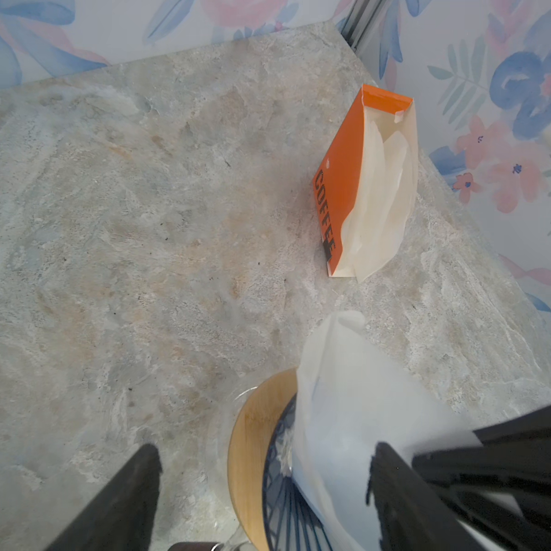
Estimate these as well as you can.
| remaining fingertip advance to the orange filter box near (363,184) | 23.0 centimeters |
| gripper line-up move for the orange filter box | 9.3 centimeters to the right, 3.5 centimeters up |
